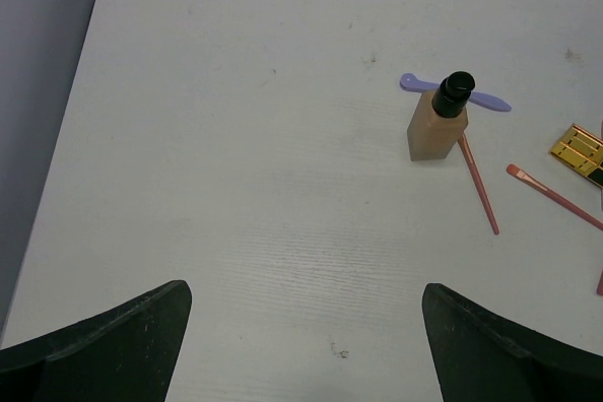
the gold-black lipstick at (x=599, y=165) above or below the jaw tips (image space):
above
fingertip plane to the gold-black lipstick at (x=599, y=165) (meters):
0.178
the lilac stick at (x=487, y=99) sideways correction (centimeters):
right: 16.0
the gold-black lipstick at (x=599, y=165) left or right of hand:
right
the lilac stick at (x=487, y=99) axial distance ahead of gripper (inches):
10.0
